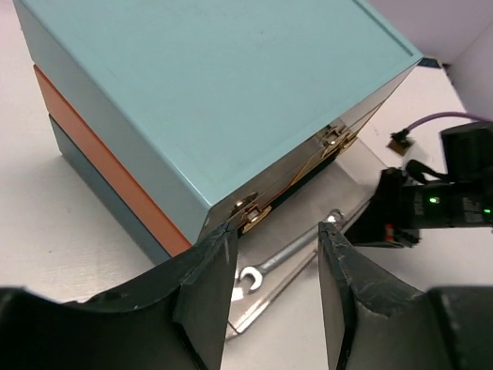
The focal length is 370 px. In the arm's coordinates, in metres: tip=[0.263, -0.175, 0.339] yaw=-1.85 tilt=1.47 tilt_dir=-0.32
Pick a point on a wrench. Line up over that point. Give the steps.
Wrench: at (285, 252)
Where the gripper would land: (223, 292)
Offset right in the picture ≈ 0.125 m
Offset up in the picture ≈ 0.136 m
Picture right, in the arm's axes = (cos(yaw), sin(yaw)) = (cos(-1.85), sin(-1.85)) = (-0.276, -0.961)
Picture up, in the arm's axes = (-sin(yaw), cos(yaw)) = (0.961, -0.276)
Move = offset right × picture right + offset up × picture up = 0.125 × (-0.276, -0.961) + 0.136 × (0.961, -0.276) = (0.096, -0.158) m
New position = tip + move = (0.263, -0.175) + (0.096, -0.158) = (0.359, -0.333) m
Distance to move = √(0.096² + (-0.158)²) = 0.185 m
Lined up before moving (within 0.02 m)? 0.185 ≥ 0.02, so no
